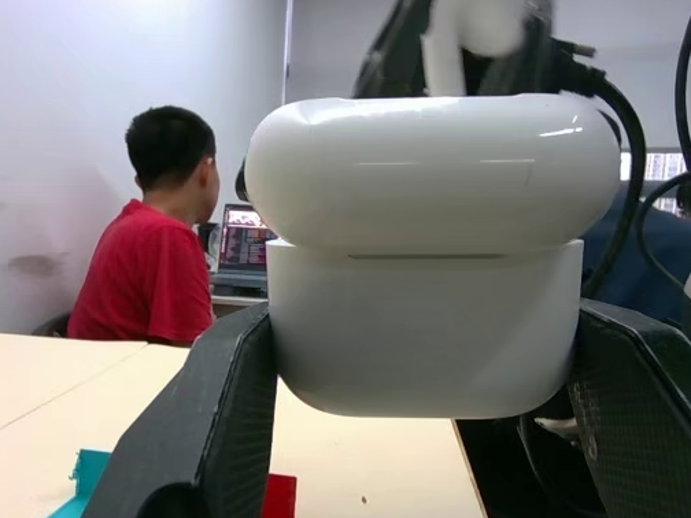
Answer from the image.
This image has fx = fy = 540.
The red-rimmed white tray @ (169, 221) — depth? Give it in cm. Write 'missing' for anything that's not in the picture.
missing

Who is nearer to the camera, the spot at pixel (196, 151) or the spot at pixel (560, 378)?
the spot at pixel (560, 378)

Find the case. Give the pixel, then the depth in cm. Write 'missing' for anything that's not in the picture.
(429, 276), 8 cm

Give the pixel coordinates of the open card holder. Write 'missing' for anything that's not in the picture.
missing

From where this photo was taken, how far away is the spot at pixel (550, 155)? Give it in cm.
7 cm

